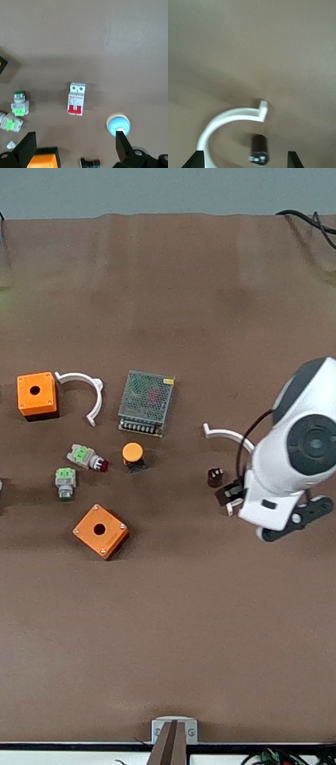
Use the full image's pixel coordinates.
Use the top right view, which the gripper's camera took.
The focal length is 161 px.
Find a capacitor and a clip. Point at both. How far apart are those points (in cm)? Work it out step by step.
Capacitor: at (259, 150), depth ~ 25.1 cm
Clip: at (208, 134), depth ~ 25.3 cm
Offset in the image plane ~ 8.4 cm
Depth offset = 25.3 - 25.1 = 0.2 cm
Straight-line distance = sqrt(offset in the image plane**2 + depth offset**2) = sqrt(8.4**2 + 0.2**2) = 8.4 cm
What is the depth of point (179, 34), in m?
0.224
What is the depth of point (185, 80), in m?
0.247
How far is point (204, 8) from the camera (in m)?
0.212
